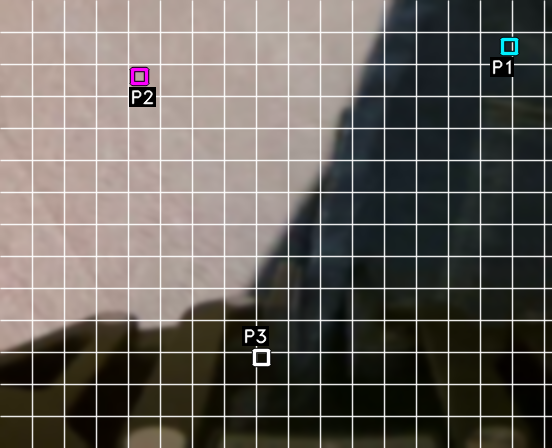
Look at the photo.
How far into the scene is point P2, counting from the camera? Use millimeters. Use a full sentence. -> Along the camera's viewing axis, point P2 is 192 millimeters out.
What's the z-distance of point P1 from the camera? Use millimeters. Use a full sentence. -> The depth of point P1 is 200 millimeters.
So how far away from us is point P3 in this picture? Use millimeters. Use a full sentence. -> The range from the camera to point P3 is 97 millimeters.
